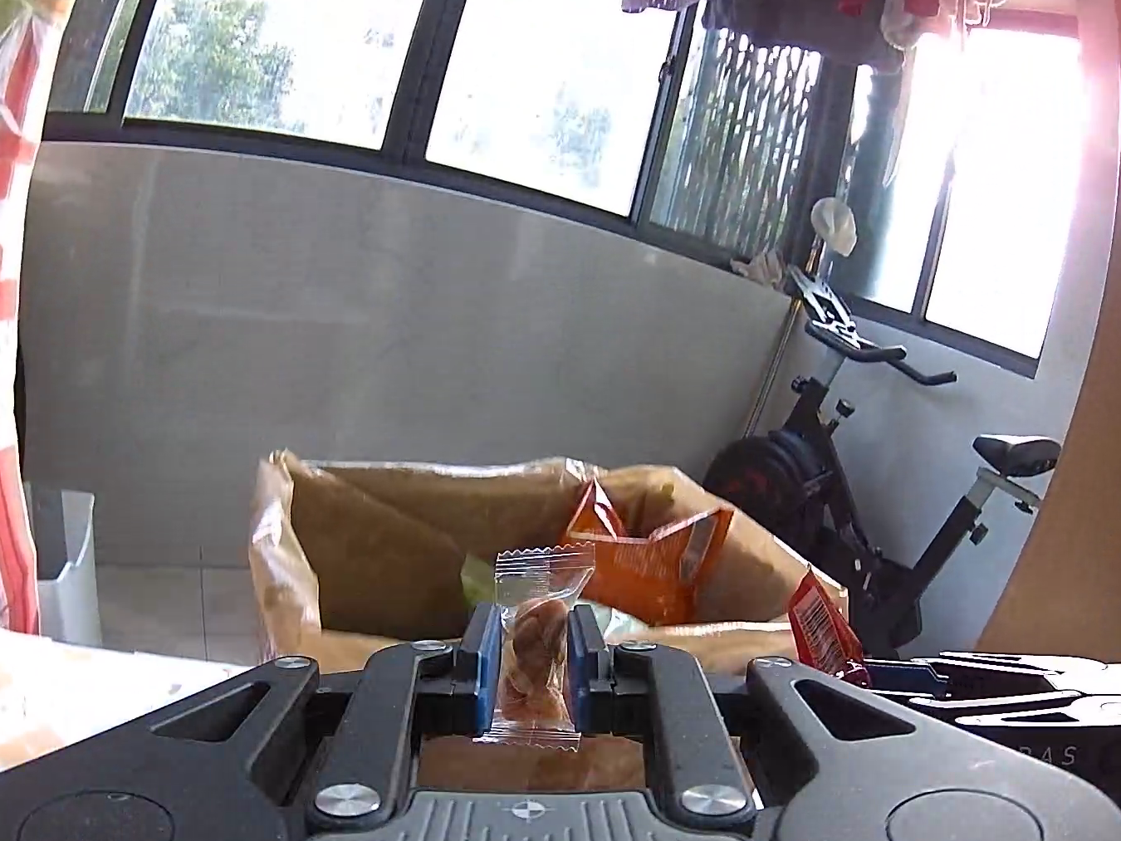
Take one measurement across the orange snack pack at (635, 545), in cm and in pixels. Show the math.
Real size: about 9.3 cm
Edge pixels: (571, 520), (704, 572)
Apparent size = sqrt((704 - 571)^2 + (572 - 520)^2) = 143 px
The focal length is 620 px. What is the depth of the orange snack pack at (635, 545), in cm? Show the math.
Depth = focal length * real size / apparent size = 620 * 9.3 / 143 = 40.3 cm
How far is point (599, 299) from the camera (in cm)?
163.4
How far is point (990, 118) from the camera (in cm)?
136.3
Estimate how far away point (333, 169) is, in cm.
119.5
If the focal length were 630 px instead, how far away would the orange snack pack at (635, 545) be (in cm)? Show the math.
Depth = focal length * real size / apparent size = 630 * 9.3 / 143 = 41.0 cm
